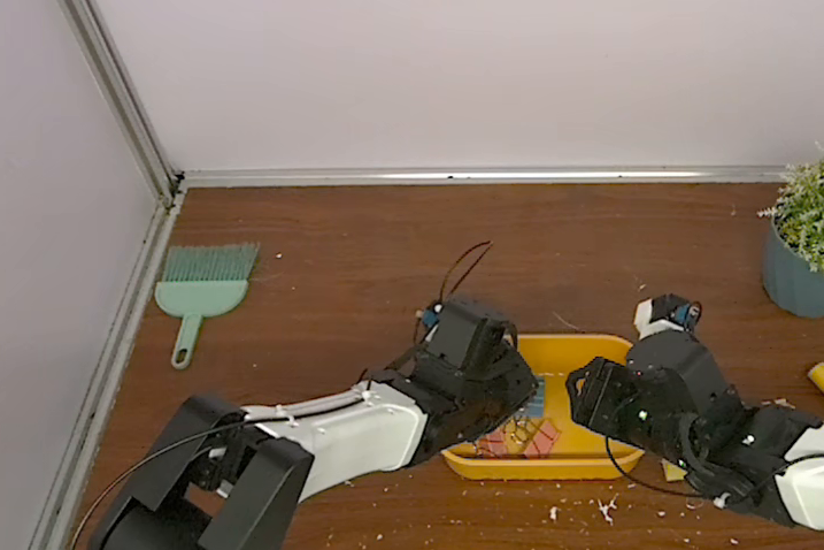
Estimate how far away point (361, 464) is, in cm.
62.2
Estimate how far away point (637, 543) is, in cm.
88.6
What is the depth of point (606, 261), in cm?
114.1
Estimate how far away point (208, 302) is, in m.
1.104
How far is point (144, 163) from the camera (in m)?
1.219
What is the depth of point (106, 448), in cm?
97.6
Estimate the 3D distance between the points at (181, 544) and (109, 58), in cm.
80.8
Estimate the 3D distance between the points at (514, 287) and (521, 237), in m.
0.107
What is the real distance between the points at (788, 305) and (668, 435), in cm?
42.9
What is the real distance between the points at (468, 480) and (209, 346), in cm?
38.8
